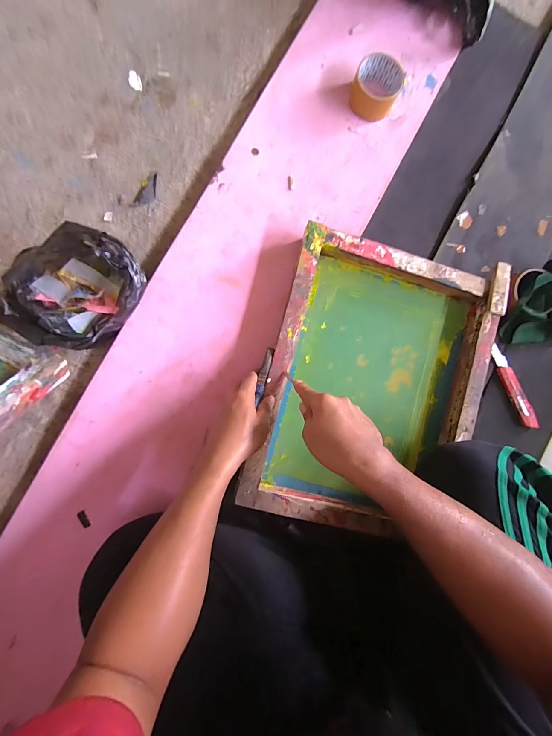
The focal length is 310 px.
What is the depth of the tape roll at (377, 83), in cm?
55.2
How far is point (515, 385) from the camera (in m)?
0.577
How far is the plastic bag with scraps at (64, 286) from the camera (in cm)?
46.2
